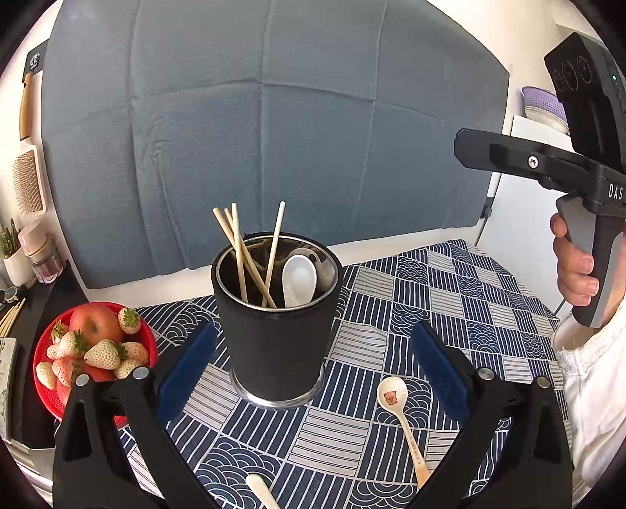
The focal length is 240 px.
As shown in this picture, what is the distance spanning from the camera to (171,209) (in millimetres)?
330

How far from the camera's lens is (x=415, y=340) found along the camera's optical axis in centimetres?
10.3

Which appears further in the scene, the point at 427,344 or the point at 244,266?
the point at 244,266

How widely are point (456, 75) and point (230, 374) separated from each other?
29.26 inches

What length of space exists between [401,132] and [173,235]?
46.8cm

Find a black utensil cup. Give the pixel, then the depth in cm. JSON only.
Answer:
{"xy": [277, 337], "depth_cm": 16.2}

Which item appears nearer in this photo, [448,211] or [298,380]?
[298,380]

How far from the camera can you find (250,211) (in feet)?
1.285

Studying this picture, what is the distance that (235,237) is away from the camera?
7.75 inches

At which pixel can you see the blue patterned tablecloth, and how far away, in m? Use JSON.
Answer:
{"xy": [450, 286], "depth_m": 0.448}

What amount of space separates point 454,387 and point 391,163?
1.524ft

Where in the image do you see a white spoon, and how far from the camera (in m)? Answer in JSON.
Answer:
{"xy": [299, 280], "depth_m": 0.237}

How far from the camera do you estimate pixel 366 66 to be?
0.317m

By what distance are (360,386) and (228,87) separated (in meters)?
0.436

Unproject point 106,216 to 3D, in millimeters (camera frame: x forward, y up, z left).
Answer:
(279, 62, 332)

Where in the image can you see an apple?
[96,321]

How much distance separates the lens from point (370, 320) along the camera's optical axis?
358 mm

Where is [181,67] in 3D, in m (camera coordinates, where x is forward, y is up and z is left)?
(0.217, 0.256, 0.179)

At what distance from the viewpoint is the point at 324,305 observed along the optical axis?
167 mm

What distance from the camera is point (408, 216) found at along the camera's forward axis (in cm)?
56.4

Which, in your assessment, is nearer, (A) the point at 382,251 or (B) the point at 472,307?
(B) the point at 472,307
